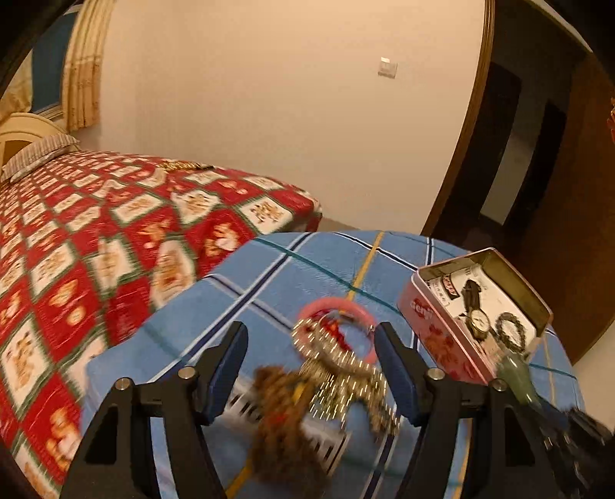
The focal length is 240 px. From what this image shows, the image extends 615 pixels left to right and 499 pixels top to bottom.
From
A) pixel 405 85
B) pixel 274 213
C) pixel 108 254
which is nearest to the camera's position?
pixel 108 254

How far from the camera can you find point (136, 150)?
1.487 m

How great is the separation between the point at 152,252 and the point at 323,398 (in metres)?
0.235

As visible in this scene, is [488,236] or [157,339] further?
[488,236]

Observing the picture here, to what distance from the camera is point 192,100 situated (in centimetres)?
115.0

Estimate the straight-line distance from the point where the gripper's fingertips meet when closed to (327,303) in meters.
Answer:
0.089

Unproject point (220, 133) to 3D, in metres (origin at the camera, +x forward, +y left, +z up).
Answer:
(1.262, 0.570, 0.842)

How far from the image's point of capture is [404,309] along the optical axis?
0.225 meters

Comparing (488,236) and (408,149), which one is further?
(488,236)

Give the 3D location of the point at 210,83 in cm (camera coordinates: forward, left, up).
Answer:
(106.0, 62.6, 113.7)

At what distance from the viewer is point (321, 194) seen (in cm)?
134.0

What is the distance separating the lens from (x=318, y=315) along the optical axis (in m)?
0.206

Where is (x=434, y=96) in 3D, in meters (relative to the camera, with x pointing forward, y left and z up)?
(0.816, -0.606, 0.820)

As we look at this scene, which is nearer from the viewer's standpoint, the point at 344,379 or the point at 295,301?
the point at 344,379

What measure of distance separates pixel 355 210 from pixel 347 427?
4.242 feet

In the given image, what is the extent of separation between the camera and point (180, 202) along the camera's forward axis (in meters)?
0.303

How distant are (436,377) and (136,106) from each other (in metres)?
2.355

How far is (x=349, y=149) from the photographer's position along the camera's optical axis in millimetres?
1133

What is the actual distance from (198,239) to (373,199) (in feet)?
3.794

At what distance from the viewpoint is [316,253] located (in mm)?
261

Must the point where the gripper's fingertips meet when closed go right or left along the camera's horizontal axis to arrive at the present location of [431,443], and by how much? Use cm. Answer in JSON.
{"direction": "right", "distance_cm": 3.4}

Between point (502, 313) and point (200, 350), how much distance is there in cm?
35.8

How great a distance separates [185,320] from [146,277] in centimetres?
8.8

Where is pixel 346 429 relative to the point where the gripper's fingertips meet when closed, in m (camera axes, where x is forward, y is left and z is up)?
(0.005, -0.025, -0.080)

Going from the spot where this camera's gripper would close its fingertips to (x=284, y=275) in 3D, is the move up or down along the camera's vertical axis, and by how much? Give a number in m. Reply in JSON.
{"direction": "up", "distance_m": 0.024}

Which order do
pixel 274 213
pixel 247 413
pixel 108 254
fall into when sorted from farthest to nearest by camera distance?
1. pixel 274 213
2. pixel 108 254
3. pixel 247 413

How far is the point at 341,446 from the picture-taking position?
12.5 cm
